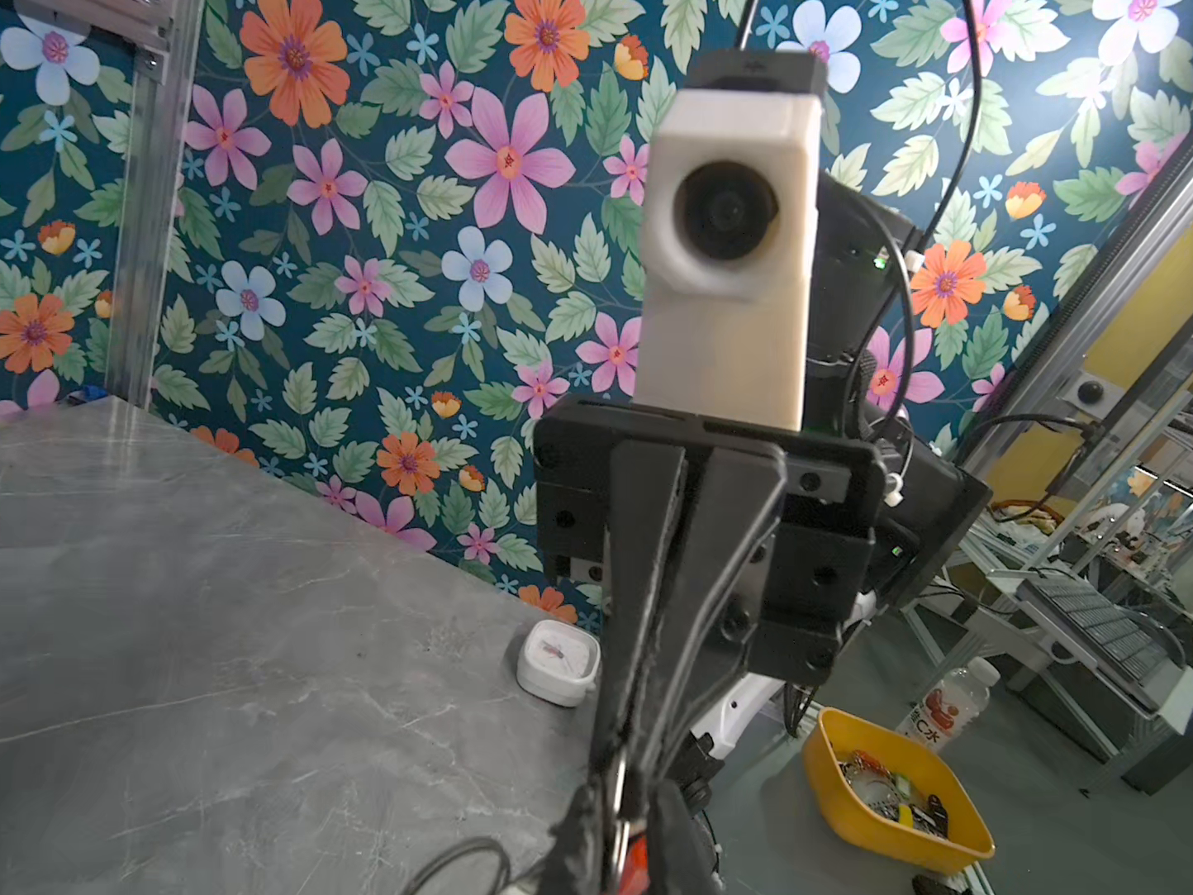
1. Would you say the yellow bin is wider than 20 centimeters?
Yep
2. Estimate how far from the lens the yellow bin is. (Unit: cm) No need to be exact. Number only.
67
